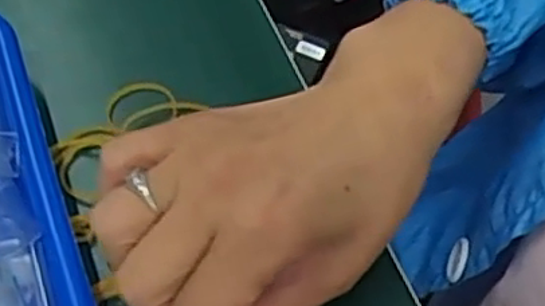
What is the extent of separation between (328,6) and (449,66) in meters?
0.472

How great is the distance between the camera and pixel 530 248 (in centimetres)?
27.8

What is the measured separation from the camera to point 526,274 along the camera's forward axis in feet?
0.940

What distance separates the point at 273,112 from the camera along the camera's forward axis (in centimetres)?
28.8

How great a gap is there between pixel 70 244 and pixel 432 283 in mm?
162

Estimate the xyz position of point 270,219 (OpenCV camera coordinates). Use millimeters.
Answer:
(-1, 21, 248)

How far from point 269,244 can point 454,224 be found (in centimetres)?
15.1

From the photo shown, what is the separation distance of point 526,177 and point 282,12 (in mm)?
492

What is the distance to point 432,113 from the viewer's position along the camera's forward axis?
28.6 cm

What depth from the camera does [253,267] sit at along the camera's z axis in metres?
0.252

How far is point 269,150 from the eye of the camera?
267 millimetres

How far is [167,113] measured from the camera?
370 mm

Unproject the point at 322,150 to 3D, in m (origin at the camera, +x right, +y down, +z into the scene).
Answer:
(0.017, -0.001, 0.270)

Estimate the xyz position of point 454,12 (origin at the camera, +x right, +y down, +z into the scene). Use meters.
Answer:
(0.070, -0.054, 0.307)

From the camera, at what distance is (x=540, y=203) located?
0.270 meters

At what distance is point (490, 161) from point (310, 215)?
14.2 cm

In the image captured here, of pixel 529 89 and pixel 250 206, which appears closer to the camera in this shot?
pixel 250 206

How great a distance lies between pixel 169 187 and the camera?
26.6 centimetres

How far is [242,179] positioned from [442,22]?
0.109 m
